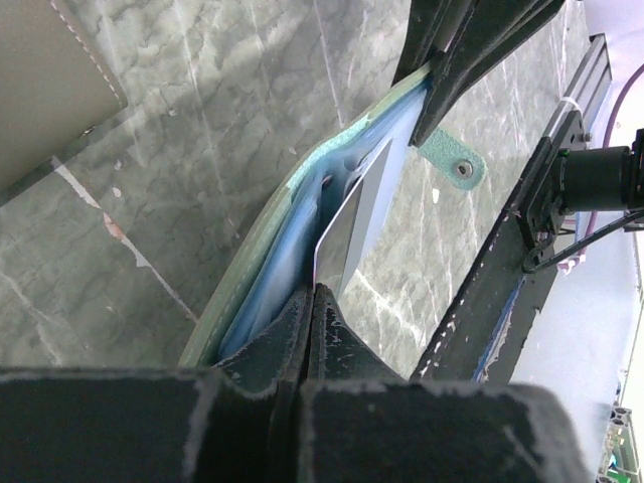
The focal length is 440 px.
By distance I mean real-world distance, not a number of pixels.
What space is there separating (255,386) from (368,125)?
0.323 feet

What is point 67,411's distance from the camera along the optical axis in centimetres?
3.3

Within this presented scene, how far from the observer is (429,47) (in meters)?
0.152

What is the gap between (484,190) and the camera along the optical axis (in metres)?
0.342

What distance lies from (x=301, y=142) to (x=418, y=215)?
4.09 inches

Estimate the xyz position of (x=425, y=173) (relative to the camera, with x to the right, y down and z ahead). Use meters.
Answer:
(0.067, -0.044, 0.281)

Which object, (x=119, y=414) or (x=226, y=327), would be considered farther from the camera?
(x=226, y=327)

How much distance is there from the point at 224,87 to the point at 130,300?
0.091 meters

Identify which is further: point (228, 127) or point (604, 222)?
point (604, 222)

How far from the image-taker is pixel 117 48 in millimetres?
149

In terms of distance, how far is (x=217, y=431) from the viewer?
3.7 centimetres

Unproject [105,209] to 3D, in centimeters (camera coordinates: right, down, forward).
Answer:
(-7.3, -1.1, 14.7)

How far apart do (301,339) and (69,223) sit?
0.302 feet

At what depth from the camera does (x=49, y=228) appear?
13.6cm

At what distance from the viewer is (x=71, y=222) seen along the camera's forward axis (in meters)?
0.140

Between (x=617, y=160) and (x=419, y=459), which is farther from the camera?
(x=617, y=160)

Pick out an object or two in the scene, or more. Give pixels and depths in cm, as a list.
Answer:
- pale whitish card (353, 227): 16.0 cm

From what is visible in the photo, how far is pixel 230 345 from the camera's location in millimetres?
115
